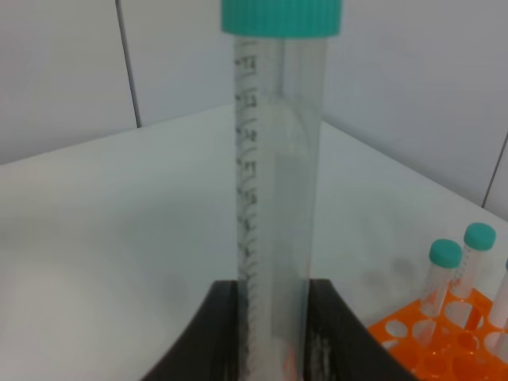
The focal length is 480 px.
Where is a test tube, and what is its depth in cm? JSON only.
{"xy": [480, 236], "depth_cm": 35.6}
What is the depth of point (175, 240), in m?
0.511
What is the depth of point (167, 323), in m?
0.421
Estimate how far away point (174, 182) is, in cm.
60.1
